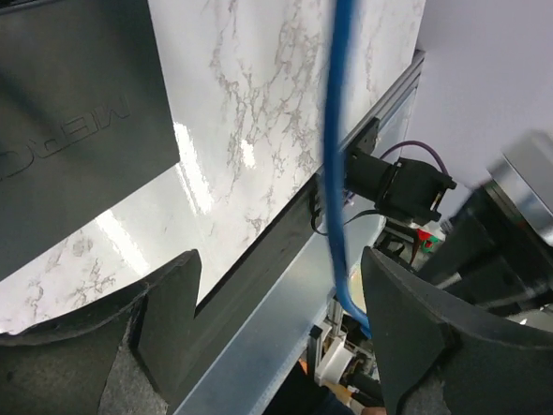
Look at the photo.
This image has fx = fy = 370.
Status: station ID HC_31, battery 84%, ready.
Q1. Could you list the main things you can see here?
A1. Blue cable, marbled surface, dark panel, metal rail, black gripper

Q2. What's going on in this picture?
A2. A black gripper is held over a shiny marbled surface with a metal rail along its edge, while a blurry blue cable hangs across the view.

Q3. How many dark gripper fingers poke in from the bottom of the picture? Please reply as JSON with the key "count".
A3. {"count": 2}

Q4. The point at (x=62, y=119) — depth? Answer in centimeters. Leave out the unit.
A4. 15.5

Q5. Camera distance of point (x=323, y=366)? Answer in centimeters. Leave out the unit.
A5. 108.4

Q6. Answer this for the image: point (x=44, y=17) closer to the camera than point (x=385, y=64)? Yes or no?
A6. Yes

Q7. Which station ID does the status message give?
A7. HC_31

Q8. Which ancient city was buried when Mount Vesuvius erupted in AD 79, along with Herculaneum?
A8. Pompeii

